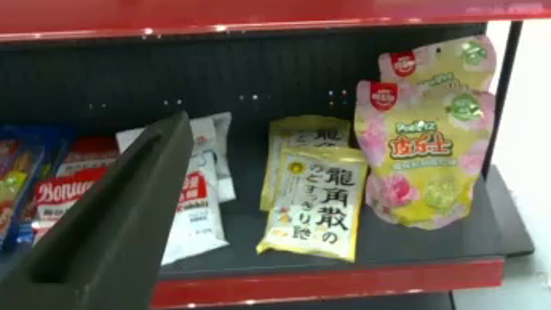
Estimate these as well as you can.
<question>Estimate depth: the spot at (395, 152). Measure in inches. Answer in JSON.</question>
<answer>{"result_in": 26}</answer>
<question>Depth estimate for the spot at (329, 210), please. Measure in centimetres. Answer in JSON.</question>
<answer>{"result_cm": 72}</answer>
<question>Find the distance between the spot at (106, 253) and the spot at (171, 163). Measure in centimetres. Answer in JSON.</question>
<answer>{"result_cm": 3}</answer>
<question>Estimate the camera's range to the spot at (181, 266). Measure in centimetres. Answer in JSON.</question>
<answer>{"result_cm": 71}</answer>
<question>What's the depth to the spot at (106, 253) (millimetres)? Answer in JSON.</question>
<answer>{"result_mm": 90}</answer>
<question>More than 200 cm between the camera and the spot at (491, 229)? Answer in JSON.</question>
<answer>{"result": false}</answer>
